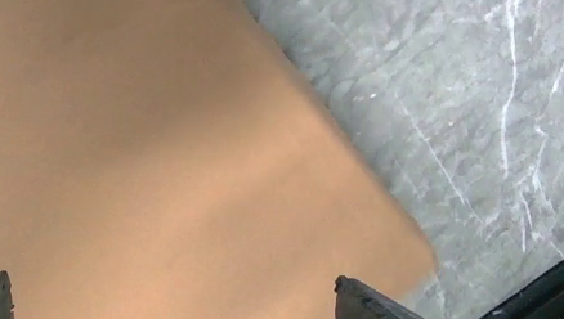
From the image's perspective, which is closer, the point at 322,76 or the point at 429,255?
the point at 429,255

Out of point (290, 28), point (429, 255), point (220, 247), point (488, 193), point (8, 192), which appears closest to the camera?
point (8, 192)

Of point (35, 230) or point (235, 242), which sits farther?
point (235, 242)

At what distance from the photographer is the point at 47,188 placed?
0.809 ft

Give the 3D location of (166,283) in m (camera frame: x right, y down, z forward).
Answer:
(-0.057, 0.062, 0.268)

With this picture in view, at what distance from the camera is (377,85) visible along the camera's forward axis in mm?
359

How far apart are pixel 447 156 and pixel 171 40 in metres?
0.203

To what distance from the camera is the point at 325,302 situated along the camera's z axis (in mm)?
296

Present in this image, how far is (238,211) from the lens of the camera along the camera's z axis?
0.275m

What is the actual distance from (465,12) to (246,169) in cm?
18.5

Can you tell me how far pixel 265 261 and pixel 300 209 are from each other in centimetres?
3.2

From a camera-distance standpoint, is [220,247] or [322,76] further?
[322,76]

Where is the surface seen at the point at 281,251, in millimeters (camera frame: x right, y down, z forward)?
(-1, 47, 284)

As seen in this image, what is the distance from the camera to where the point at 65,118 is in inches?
9.71

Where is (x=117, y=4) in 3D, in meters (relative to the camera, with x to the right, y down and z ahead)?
(-0.074, -0.070, 0.249)

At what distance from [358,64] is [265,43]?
96 mm

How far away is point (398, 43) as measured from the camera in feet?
1.180

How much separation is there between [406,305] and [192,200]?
0.185 m

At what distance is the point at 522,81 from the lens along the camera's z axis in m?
0.387

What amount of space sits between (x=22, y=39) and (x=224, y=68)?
0.092 meters

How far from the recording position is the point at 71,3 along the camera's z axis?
0.243m

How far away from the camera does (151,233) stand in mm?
263

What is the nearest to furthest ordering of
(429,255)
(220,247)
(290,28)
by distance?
(220,247) < (429,255) < (290,28)
